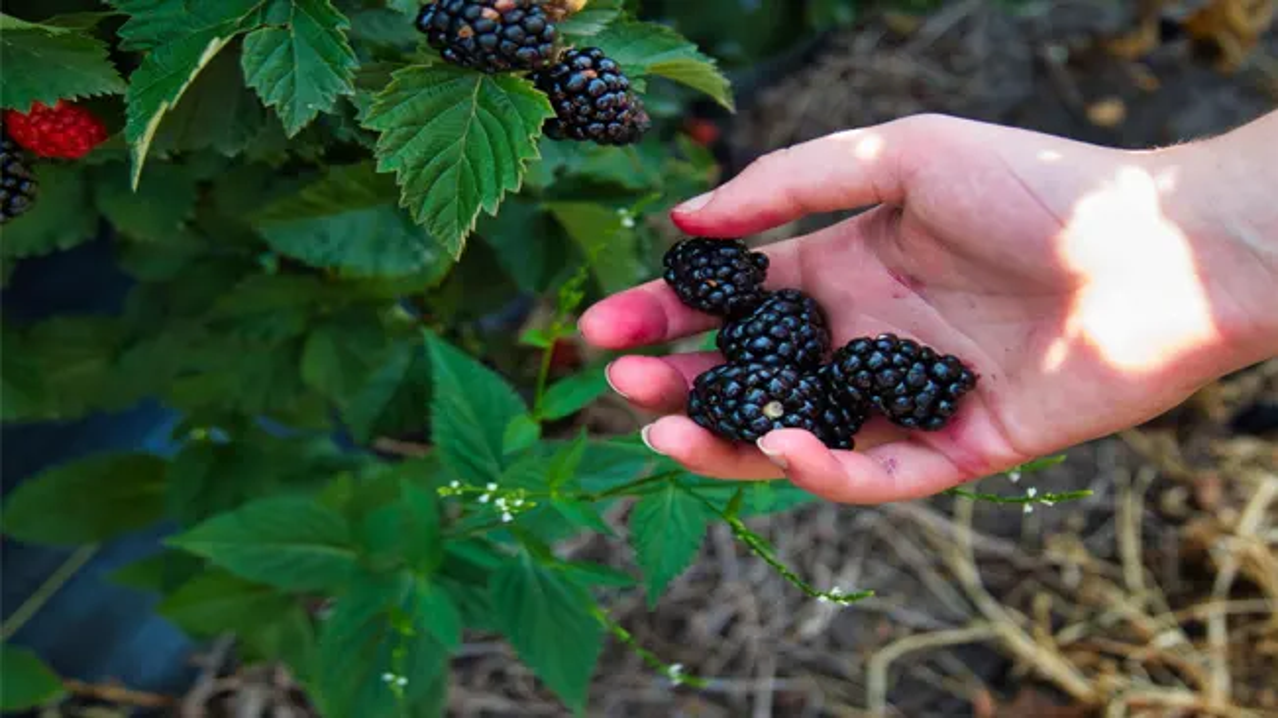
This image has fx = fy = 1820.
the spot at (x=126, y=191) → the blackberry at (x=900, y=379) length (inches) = 6.7
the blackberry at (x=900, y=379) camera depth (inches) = 14.7
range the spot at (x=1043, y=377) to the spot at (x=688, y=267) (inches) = 3.1
